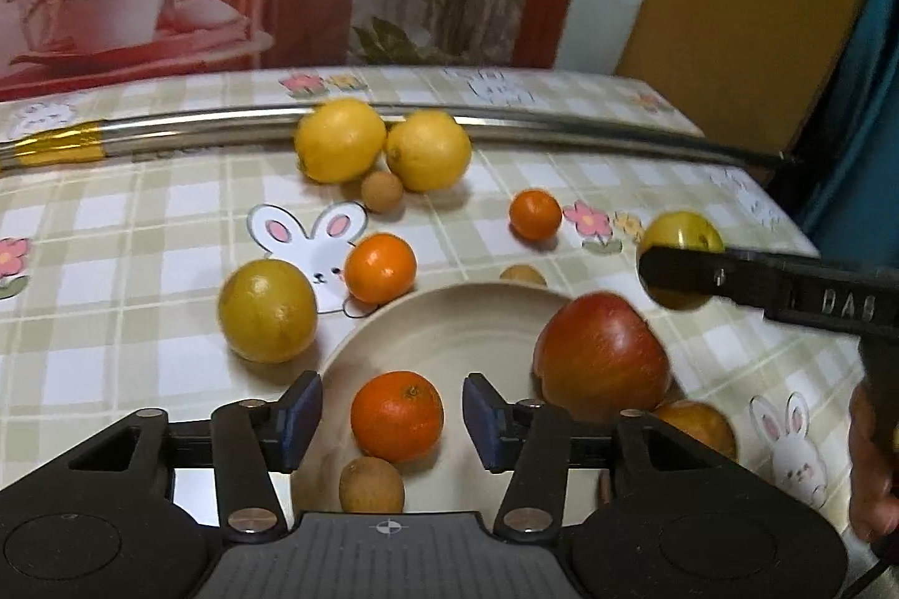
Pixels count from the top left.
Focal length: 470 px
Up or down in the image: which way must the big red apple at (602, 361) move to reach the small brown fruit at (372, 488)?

down

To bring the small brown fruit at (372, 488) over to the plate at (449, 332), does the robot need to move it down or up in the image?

up

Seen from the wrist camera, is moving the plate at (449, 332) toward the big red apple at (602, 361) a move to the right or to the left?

right

